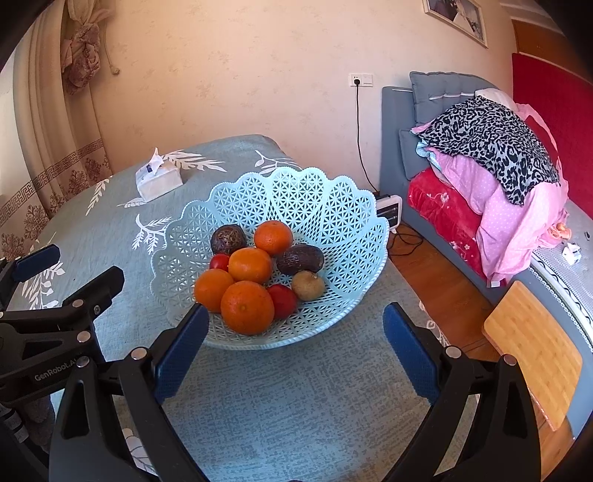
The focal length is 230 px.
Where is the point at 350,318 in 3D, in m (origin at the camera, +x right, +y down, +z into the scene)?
(0.045, 0.060, 0.172)

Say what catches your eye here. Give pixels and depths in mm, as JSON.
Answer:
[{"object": "bench", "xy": [296, 400], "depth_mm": 126}, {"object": "fruit basket", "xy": [326, 200], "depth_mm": 251}]

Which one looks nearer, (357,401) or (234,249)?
(357,401)

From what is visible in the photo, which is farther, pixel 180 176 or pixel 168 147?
pixel 168 147

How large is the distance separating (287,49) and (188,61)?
0.524 meters

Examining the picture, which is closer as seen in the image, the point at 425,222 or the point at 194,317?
the point at 194,317

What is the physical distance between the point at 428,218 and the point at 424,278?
0.360 m

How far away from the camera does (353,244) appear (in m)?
0.210

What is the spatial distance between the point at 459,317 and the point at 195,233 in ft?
3.834

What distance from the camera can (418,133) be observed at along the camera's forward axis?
3.643 feet

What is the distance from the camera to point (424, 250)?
1222mm

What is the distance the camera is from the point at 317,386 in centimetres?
13.1

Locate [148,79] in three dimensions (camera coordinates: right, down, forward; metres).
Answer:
(-0.743, -0.843, 0.759)

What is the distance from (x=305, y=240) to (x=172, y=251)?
5.64 inches

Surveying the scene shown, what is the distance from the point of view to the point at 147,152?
98.7 centimetres

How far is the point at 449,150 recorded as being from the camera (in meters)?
0.958

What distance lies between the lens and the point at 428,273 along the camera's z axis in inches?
43.00

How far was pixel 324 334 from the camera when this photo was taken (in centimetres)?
16.4
